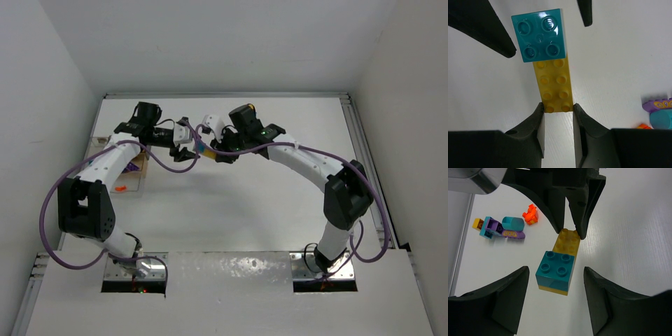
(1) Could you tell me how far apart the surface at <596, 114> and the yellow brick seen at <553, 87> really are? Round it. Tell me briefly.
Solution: Straight line: 8 in.
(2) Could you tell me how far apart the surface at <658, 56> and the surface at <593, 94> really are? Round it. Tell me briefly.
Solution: Straight line: 7 in.
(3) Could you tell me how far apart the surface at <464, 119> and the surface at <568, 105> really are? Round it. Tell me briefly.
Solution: Straight line: 11 in.
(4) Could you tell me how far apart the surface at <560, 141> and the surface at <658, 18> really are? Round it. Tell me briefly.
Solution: Straight line: 14 in.
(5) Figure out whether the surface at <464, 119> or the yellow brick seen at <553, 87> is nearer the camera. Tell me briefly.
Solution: Looks like the yellow brick seen at <553, 87>.
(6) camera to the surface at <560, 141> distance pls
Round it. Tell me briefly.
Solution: Somewhere near 12 in.
